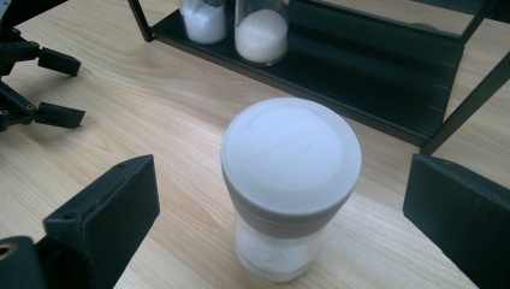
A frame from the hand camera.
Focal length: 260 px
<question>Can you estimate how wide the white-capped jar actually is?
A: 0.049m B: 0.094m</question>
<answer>A</answer>
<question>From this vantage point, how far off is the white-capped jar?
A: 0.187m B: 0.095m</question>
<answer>B</answer>
